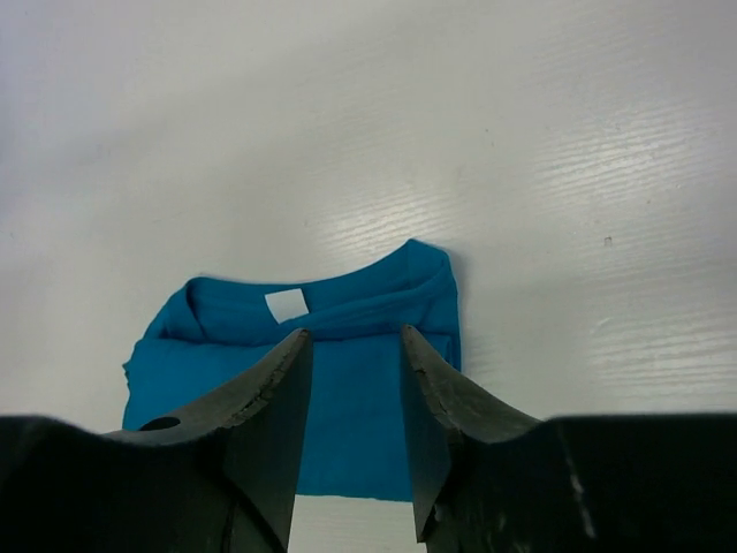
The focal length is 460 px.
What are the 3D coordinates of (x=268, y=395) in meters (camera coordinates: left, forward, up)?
(0.020, 0.091, -0.023)

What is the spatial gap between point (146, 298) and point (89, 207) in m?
0.083

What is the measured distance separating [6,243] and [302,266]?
26.9 cm

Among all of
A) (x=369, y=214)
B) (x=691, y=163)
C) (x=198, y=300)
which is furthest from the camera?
(x=198, y=300)

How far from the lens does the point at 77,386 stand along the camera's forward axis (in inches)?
13.97

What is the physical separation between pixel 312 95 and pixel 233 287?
130mm

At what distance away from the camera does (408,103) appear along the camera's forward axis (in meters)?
0.250

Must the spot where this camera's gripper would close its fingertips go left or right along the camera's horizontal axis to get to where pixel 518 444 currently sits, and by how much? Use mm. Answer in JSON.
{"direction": "right", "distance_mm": 19}

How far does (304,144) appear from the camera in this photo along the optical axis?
272mm

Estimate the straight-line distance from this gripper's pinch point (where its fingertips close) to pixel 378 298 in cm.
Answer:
10.6

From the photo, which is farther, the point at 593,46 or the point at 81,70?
the point at 81,70

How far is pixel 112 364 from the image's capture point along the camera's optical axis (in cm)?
34.0

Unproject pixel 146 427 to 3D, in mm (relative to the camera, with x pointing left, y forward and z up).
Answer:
(36, 73, -24)

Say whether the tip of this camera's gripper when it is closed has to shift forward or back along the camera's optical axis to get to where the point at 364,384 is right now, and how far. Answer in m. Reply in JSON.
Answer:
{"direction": "forward", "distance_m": 0.091}

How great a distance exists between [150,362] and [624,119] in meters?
0.300

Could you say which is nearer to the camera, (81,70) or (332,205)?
(332,205)

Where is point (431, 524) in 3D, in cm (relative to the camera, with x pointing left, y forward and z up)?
(-1.1, 8.1, -4.4)

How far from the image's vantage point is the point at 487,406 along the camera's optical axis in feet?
0.273

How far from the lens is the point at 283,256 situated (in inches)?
11.18

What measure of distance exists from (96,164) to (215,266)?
4.91 inches

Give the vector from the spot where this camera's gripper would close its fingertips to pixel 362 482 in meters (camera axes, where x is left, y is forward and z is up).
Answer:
(-0.001, 0.091, -0.088)

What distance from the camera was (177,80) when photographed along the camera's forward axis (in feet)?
0.973

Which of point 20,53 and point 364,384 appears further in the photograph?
point 20,53

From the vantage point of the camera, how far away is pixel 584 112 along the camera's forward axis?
0.730 feet

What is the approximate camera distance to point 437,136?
0.810 ft

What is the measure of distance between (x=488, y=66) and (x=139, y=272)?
26.5 cm

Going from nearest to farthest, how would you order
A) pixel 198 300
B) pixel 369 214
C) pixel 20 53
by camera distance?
pixel 369 214, pixel 198 300, pixel 20 53
